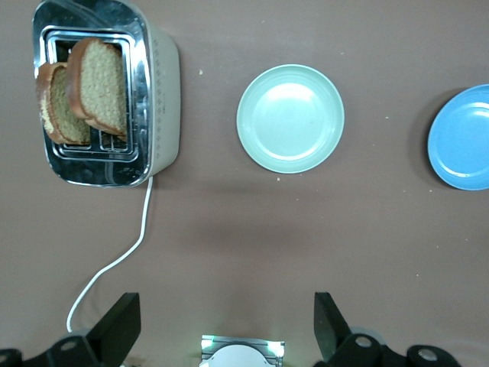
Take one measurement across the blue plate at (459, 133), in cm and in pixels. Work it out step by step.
Real span ~ 17.7 cm
Opposite edges: (458, 94), (458, 187)
Span in the image = 187 - 94 = 93 px
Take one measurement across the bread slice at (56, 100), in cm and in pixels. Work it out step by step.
Real span ~ 10.0 cm
Opposite edges: (43, 64), (72, 143)
Span in the image = sqrt((72 - 43)**2 + (143 - 64)**2) = 84 px
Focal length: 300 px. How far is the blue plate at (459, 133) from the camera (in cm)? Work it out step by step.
Depth = focal length * real span / span in the image = 300 * 17.7 / 93 = 57.1 cm
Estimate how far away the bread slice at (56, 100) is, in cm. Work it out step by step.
Depth = focal length * real span / span in the image = 300 * 10.0 / 84 = 35.7 cm
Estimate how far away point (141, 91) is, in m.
0.391
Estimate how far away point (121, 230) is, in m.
0.634
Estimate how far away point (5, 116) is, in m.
0.579
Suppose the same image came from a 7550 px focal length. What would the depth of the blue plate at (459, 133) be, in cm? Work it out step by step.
Depth = focal length * real span / span in the image = 7550 * 17.7 / 93 = 1436.9 cm
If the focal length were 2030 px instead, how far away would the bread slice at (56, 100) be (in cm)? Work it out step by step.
Depth = focal length * real span / span in the image = 2030 * 10.0 / 84 = 241.7 cm
